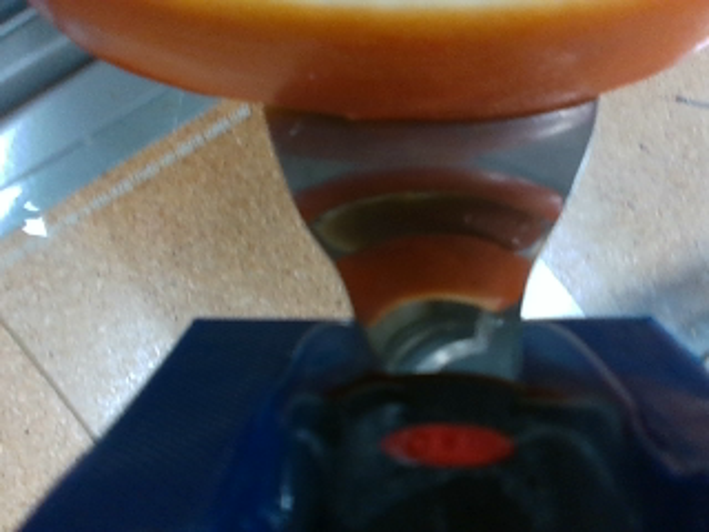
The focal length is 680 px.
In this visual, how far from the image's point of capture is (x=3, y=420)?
0.234 m

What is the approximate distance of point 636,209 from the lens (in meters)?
0.246

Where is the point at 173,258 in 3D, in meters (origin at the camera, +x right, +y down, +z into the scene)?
(-0.067, -0.002, 0.236)

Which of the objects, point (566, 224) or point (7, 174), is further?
point (566, 224)

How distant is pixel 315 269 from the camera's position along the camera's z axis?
0.239 meters

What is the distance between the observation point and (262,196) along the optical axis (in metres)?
0.238

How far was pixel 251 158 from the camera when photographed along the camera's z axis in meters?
0.237

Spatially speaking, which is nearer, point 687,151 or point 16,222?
point 16,222

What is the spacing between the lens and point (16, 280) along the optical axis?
0.233m

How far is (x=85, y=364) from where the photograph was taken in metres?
0.235

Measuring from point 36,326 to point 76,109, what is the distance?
10.2 cm

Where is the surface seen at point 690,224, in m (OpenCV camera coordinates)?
(0.117, -0.014, 0.247)

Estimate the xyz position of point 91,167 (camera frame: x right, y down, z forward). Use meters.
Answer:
(-0.068, -0.024, 0.169)

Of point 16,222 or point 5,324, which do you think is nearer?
point 16,222

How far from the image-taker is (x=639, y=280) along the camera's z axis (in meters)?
0.246

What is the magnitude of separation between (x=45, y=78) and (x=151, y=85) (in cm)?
2.3

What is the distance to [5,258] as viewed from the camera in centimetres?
23.3

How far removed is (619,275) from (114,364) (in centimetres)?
18.2

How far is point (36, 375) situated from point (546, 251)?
183mm

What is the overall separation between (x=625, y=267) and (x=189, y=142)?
0.529 feet

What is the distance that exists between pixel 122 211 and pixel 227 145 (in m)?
0.042
